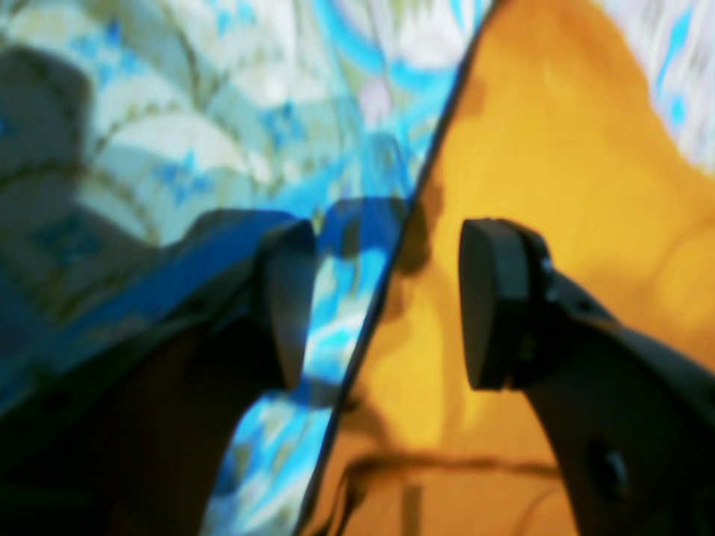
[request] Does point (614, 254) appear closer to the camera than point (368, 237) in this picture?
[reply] Nope.
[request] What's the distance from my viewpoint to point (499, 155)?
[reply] ~14.0cm.
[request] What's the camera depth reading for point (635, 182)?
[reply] ~17.2cm.
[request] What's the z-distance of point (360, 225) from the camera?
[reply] ~12.9cm.
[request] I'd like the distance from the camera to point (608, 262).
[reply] ~18.2cm.
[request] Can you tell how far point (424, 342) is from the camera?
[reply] ~15.3cm.
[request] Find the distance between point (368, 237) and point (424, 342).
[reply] ~5.0cm.
